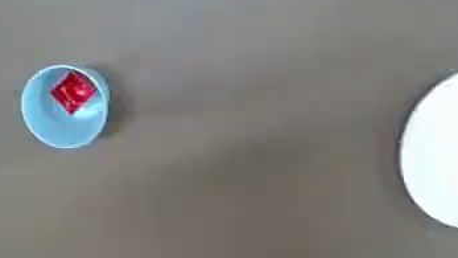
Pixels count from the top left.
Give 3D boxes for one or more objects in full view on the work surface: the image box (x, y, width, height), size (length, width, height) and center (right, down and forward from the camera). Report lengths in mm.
- light blue cup: [21, 65, 90, 85]; [74, 74, 75]; [-154, -26, 500] mm

